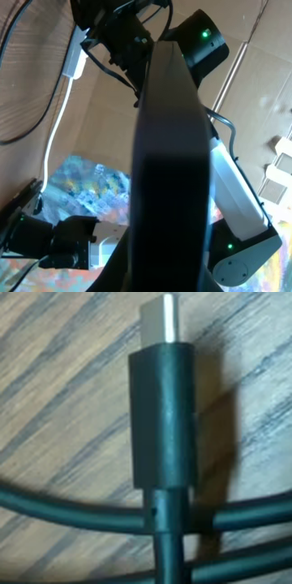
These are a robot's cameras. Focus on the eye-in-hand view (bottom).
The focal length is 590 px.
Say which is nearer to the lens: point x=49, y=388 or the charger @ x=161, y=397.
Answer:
The charger @ x=161, y=397 is closer.
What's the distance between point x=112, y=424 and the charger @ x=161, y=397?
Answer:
Looks like 0.022 m.
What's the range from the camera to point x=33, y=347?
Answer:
Point x=33, y=347 sits about 0.116 m away.
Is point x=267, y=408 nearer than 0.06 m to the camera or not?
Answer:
No.
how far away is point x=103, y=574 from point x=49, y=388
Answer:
~0.036 m
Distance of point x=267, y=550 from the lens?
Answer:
0.091 m, roughly.
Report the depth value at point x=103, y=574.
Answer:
About 0.106 m from the camera.
